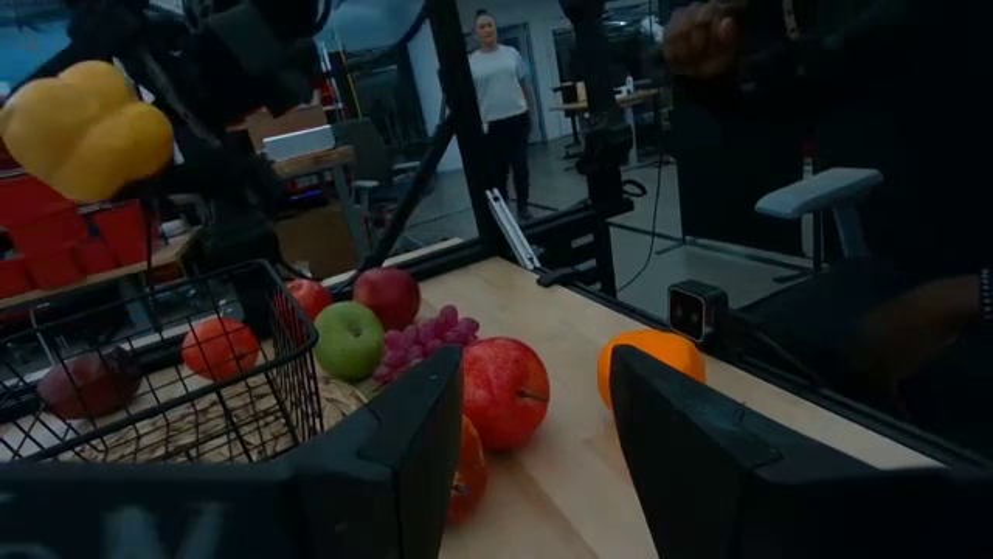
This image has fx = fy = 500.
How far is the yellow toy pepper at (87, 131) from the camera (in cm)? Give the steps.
Real size ≈ 7.9 cm
Edges: (39, 178), (132, 88)
Apparent size = √((132 − 39)² + (178 − 88)²) = 129 px
Depth = focal length × real size ÷ apparent size = 500 × 7.9 ÷ 129 = 30.6 cm
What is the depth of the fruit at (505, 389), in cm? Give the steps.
Real size ≈ 8.2 cm
Edges: (504, 337), (508, 449)
Apparent size = √((508 − 504)² + (449 − 337)²) = 112 px
Depth = focal length × real size ÷ apparent size = 500 × 8.2 ÷ 112 = 36.6 cm
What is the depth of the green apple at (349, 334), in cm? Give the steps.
Real size ≈ 8.2 cm
Edges: (347, 381), (351, 302)
Apparent size = √((351 − 347)² + (381 − 302)²) = 79 px
Depth = focal length × real size ÷ apparent size = 500 × 8.2 ÷ 79 = 51.9 cm
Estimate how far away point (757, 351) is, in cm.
42.1
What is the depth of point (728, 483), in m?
0.064
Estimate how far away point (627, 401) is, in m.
0.096
